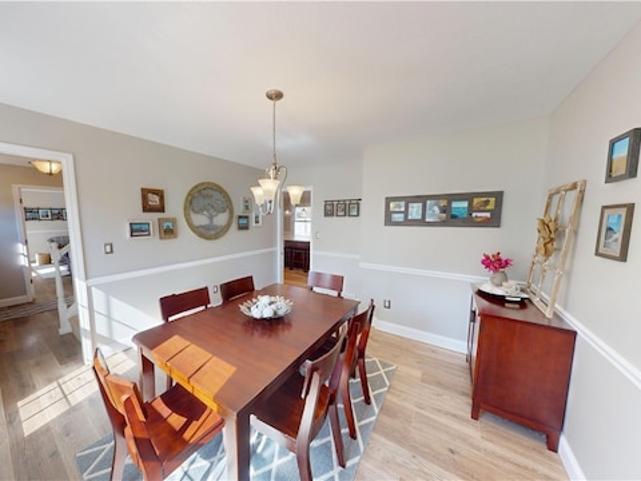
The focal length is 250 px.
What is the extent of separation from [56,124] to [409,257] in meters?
3.78

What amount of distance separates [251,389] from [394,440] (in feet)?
4.16

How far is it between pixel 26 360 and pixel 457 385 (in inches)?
165

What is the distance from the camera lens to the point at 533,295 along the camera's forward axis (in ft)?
7.46

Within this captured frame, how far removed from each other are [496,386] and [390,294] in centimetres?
145

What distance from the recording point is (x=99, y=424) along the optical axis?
159cm

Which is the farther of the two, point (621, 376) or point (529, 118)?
point (529, 118)

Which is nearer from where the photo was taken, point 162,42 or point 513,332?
point 162,42

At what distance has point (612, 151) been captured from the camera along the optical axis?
153 cm

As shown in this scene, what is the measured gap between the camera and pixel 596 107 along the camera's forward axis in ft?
5.81

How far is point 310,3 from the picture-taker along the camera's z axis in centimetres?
108

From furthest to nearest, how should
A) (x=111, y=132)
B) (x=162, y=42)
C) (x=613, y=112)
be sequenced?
(x=111, y=132), (x=613, y=112), (x=162, y=42)

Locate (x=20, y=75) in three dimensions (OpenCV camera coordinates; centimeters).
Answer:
(-193, -106, 132)

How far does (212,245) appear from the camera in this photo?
3.50 metres

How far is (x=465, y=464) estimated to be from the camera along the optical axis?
66.6 inches

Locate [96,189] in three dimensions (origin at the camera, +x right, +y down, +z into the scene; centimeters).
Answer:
(-225, -51, 217)

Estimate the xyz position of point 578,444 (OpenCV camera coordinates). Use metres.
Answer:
(1.40, 1.14, 1.65)

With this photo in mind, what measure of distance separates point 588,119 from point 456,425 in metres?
2.22

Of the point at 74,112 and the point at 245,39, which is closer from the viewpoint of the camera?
the point at 245,39

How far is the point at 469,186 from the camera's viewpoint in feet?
9.40

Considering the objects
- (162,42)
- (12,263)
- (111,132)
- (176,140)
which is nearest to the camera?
(162,42)

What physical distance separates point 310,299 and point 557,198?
2103 mm

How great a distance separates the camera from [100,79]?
1.45 meters
